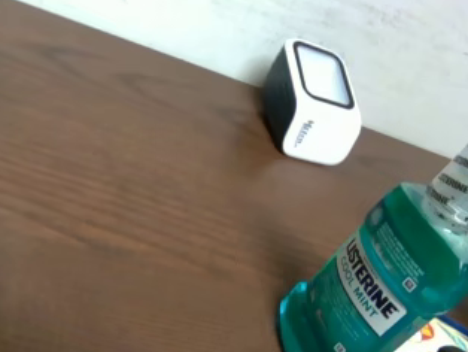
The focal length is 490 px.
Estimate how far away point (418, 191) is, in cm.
25.0
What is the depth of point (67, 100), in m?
0.437
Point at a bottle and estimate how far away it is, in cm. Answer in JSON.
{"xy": [404, 269], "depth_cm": 24.4}
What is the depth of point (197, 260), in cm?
35.3
